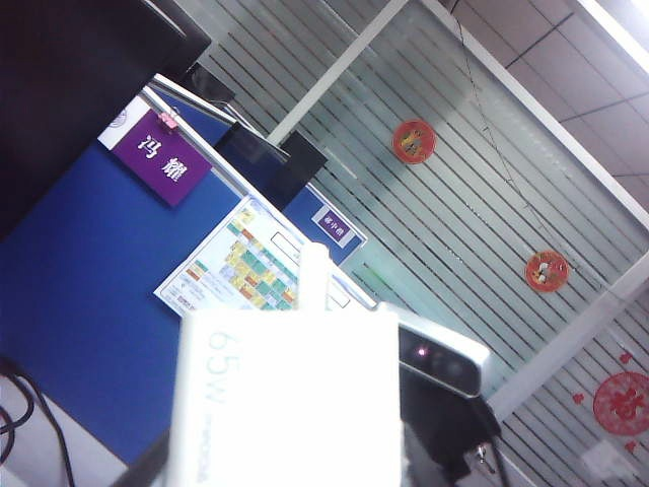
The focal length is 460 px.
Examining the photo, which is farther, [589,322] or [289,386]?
[589,322]

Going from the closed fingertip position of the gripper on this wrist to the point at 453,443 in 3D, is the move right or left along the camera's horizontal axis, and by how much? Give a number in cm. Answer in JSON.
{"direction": "right", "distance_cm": 9.5}

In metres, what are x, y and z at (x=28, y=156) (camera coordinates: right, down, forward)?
(-0.253, -0.073, 0.384)

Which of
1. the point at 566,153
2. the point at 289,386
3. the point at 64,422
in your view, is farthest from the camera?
the point at 566,153

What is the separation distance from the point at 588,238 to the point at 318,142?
1138 millimetres

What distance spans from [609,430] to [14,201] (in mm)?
2195

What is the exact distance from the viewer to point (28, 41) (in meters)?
0.285

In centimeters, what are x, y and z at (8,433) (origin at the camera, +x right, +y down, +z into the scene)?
(-43.1, 25.1, 60.9)

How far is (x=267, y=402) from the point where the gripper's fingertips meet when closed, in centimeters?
1.7

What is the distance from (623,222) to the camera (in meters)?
1.818

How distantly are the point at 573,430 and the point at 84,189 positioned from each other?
2.003 meters

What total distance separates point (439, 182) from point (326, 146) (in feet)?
1.574

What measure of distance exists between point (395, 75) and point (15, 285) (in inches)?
60.27

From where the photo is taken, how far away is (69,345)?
701mm

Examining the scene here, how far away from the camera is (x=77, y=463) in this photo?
0.086 meters

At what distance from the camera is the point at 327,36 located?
1898 millimetres

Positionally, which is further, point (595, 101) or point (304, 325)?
point (595, 101)

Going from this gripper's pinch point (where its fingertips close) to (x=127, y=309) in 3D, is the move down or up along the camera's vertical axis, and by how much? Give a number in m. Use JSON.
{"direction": "down", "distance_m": 0.059}

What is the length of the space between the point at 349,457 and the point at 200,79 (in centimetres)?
151.1

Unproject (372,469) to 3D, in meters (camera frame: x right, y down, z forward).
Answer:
(0.007, 0.039, 0.081)

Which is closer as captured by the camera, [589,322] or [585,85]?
[589,322]

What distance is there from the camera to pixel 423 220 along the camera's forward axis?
186.8 centimetres

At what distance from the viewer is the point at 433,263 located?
187.8 centimetres

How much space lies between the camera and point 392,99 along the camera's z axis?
6.025ft

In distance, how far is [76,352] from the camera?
2.302 feet

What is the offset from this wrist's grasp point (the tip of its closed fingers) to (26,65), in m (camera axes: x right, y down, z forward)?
(-0.191, -0.155, 0.206)

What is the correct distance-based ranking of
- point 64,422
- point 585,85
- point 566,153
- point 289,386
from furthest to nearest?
1. point 585,85
2. point 566,153
3. point 64,422
4. point 289,386
